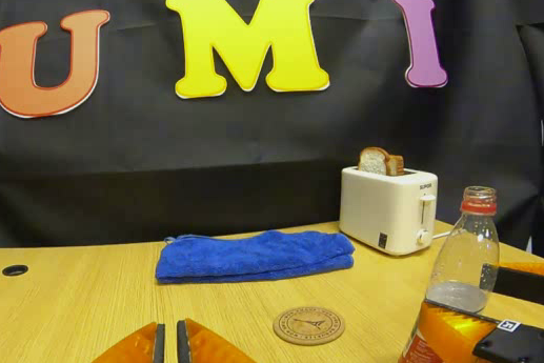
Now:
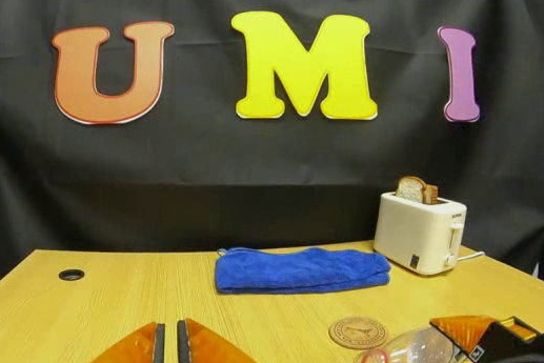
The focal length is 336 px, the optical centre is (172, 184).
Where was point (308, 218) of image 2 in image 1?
[263, 200]
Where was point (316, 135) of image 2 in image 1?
[264, 111]
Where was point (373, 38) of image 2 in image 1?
[318, 6]
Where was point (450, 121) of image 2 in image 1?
[414, 87]
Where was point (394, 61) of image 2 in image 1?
[344, 29]
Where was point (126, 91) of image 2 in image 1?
[64, 81]
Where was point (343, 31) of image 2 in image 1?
[285, 1]
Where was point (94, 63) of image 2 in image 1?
[32, 57]
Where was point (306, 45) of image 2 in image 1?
[246, 19]
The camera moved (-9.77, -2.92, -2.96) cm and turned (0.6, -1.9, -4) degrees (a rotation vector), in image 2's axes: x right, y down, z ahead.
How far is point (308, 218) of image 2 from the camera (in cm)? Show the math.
In image 1: (263, 200)
Lens distortion: too large to triangulate
Depth by eye ≈ 73.4 cm
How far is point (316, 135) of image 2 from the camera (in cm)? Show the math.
In image 1: (264, 111)
Lens distortion: too large to triangulate
Depth by eye ≈ 70.1 cm
